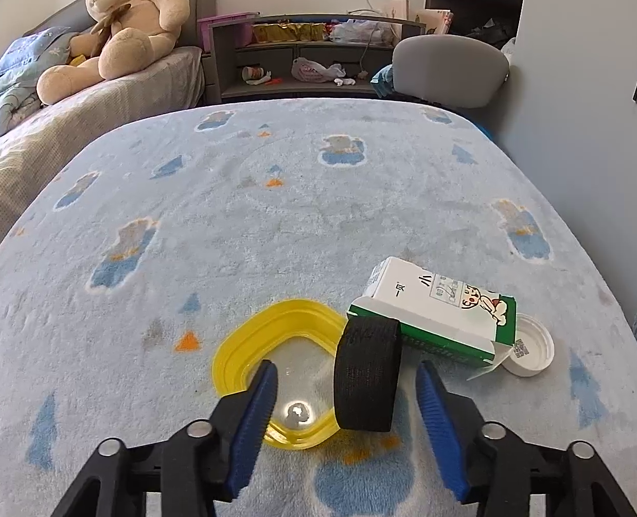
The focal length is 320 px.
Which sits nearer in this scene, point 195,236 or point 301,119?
point 195,236

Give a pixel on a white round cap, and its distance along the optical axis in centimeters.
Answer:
[532, 351], 15.3 centimeters

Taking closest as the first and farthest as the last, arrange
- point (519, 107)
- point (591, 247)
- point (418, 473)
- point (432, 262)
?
point (418, 473) → point (432, 262) → point (591, 247) → point (519, 107)

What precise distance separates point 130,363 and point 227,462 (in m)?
0.129

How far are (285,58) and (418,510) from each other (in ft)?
5.223

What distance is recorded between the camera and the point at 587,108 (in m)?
0.447

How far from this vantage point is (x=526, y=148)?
2.343 ft

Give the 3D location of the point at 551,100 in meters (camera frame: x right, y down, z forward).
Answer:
(0.568, -0.428, 0.565)

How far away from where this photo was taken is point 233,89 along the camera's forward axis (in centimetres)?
114.6

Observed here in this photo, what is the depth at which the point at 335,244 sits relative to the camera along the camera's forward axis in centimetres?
22.5

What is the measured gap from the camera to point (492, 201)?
0.897 ft

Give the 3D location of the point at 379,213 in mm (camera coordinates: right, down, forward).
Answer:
(49, -37, 252)

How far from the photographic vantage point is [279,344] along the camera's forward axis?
0.165 metres

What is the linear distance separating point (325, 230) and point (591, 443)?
235 millimetres

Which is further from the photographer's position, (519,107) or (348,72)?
(348,72)

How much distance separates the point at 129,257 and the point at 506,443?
0.261m

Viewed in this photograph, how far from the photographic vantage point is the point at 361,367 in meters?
0.100

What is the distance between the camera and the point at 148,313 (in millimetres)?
183

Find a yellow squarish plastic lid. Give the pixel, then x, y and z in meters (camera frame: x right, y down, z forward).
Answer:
(262, 351), at (-0.030, 0.049, 0.160)
